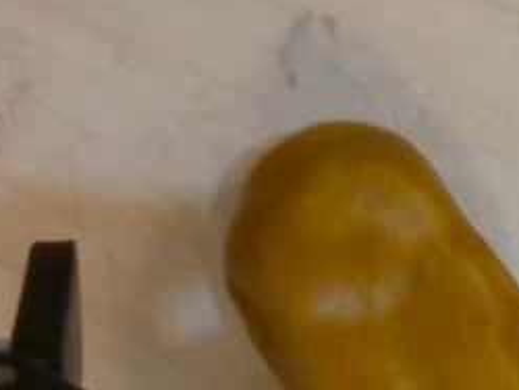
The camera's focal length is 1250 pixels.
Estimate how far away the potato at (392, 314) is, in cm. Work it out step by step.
Actual span: about 5.7 cm
Edge pixels: (286, 389), (489, 247)
Span in the image = sqrt((489 - 286)^2 + (389 - 247)^2) = 248 px
Distance from the camera = focal length * actual span / span in the image = 1250 * 5.7 / 248 = 28.7 cm
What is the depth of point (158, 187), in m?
0.34
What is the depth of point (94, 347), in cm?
33.7
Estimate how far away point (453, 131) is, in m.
0.34
